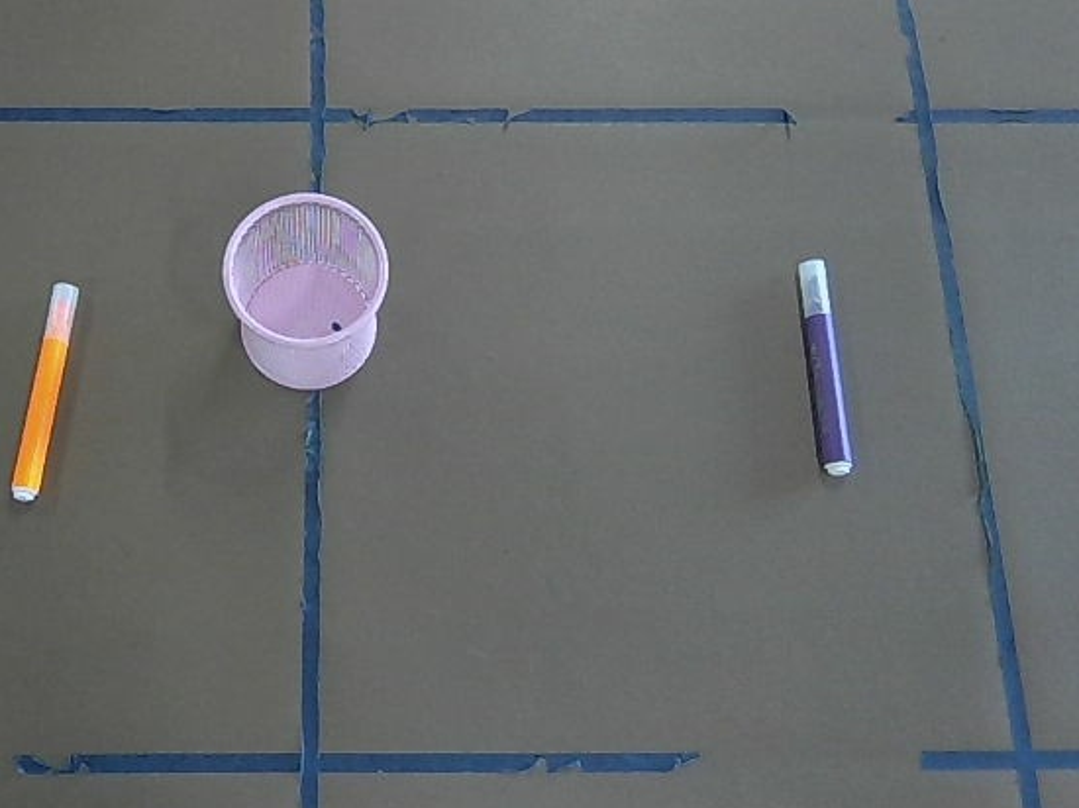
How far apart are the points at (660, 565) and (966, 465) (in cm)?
19.7
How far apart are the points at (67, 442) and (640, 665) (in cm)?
35.8
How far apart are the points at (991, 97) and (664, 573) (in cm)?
39.4
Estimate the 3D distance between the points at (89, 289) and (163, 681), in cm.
24.2
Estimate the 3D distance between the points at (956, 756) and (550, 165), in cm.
41.6
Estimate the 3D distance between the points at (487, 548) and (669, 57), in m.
0.353
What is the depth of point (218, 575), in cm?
79.1
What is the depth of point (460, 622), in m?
0.787
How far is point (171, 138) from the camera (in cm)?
89.3
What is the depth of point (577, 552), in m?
0.796
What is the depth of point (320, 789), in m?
0.754
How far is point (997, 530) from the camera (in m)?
0.804
